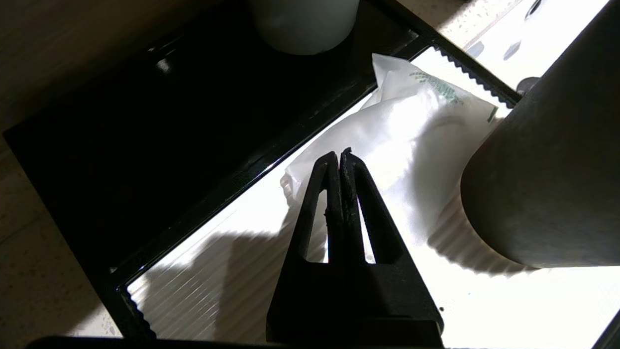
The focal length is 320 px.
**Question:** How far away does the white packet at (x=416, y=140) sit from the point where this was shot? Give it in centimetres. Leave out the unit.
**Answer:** 14

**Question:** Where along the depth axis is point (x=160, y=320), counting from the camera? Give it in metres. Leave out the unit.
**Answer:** 0.13

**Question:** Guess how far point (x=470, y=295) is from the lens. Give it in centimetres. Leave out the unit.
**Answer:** 13

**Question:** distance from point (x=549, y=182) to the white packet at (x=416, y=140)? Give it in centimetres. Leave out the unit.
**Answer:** 6

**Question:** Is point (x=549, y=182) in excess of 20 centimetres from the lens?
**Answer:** nope

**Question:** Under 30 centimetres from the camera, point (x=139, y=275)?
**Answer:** yep

